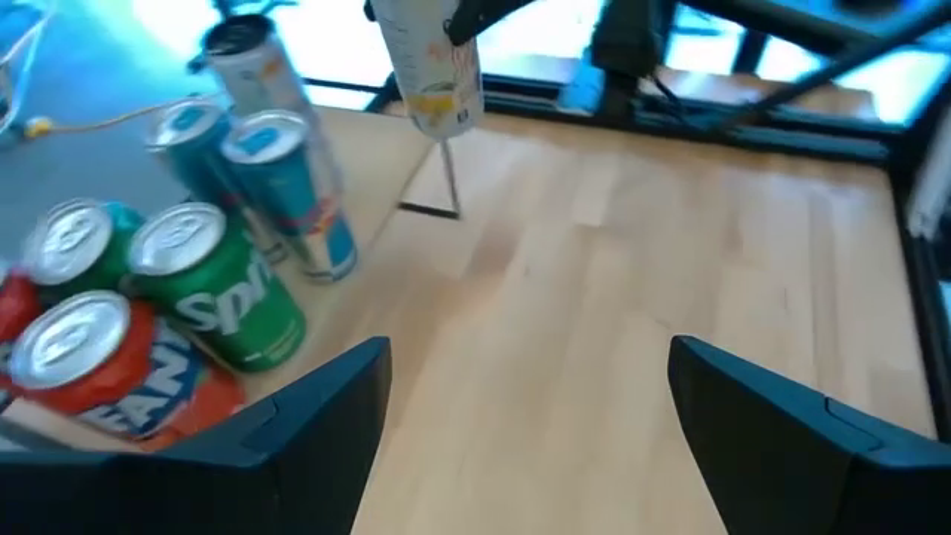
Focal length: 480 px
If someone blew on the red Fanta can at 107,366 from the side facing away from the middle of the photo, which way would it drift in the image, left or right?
Right.
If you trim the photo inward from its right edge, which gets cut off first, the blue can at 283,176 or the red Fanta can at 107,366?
The blue can.
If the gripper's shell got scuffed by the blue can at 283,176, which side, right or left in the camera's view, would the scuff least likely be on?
Right.
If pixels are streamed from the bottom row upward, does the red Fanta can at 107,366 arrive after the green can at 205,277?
No.
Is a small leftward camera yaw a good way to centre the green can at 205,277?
Yes.
